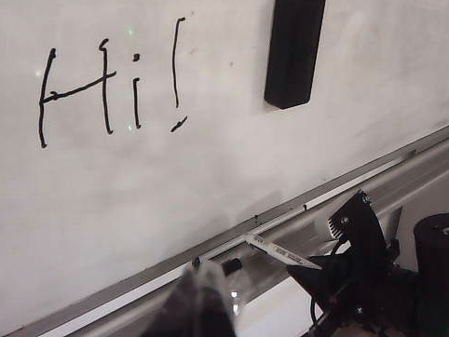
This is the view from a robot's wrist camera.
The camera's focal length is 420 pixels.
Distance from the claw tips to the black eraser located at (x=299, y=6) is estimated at 14.1 inches.
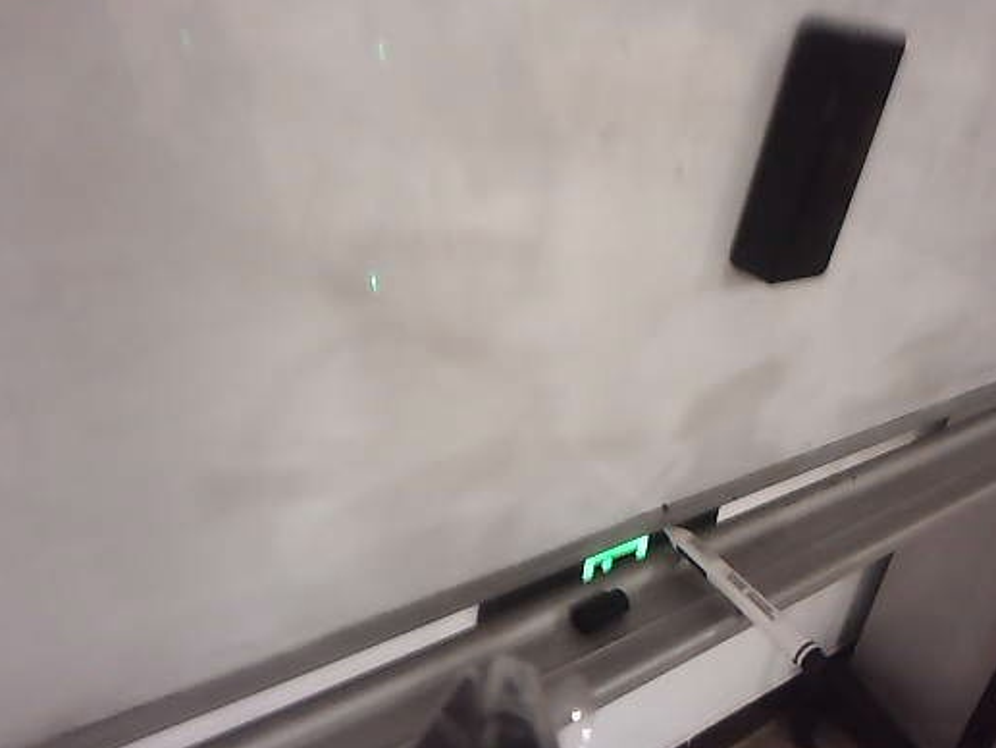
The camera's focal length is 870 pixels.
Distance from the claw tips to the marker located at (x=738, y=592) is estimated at 16.9 inches.
